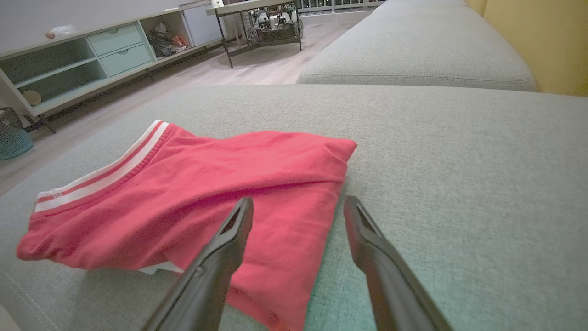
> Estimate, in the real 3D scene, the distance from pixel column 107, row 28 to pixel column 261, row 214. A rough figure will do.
about 2.3 m
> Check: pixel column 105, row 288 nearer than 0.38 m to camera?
yes
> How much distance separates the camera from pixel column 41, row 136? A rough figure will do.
about 1.5 m
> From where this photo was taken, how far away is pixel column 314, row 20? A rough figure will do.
about 3.0 m
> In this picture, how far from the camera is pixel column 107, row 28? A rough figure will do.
about 1.7 m
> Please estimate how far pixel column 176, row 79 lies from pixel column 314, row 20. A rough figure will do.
about 2.1 m
